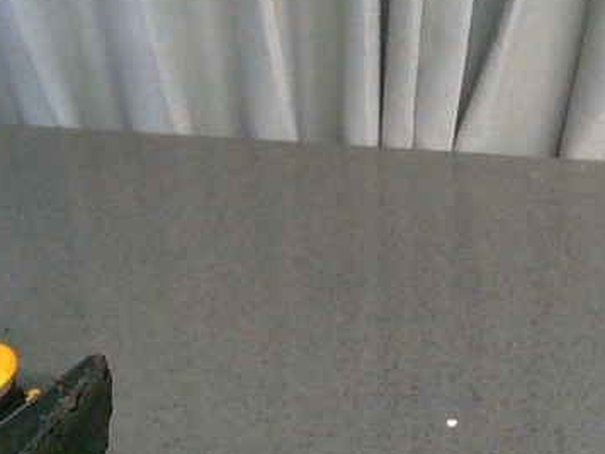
Between point (x=80, y=233) and point (x=204, y=26), the greater distance from the camera belongs to point (x=204, y=26).
A string stretched from point (x=143, y=179) to point (x=456, y=439) would measure forty-one centimetres.
Point (x=354, y=34) sits sixty-two centimetres from the camera.
For point (x=143, y=179) versus point (x=454, y=230), closer to the camera is point (x=454, y=230).
Of point (x=240, y=288) and point (x=456, y=439), the more remote from the camera is point (x=240, y=288).
A straight line from point (x=240, y=288) to point (x=80, y=233) would be sixteen centimetres long.
